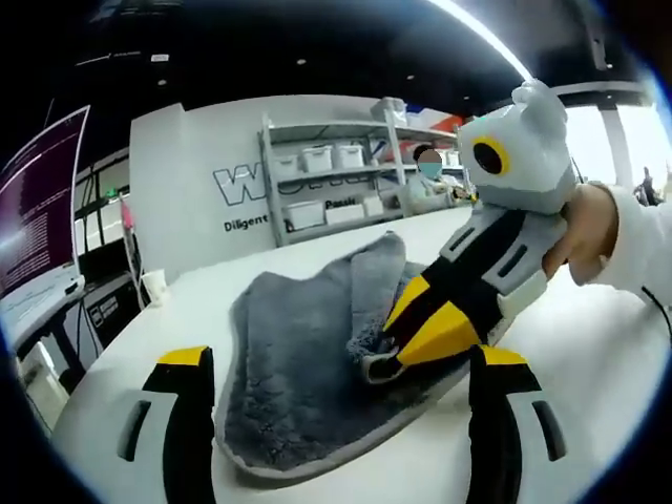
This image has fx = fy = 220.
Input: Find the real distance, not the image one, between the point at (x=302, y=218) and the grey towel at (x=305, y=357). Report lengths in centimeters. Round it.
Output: 225 centimeters
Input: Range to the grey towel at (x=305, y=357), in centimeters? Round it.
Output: 19 centimeters
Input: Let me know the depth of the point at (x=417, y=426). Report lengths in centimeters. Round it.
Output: 10 centimeters
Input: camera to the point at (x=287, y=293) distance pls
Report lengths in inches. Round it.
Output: 13 inches
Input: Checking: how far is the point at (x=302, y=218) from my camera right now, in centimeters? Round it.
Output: 236 centimeters
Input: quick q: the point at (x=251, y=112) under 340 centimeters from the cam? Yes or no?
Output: yes
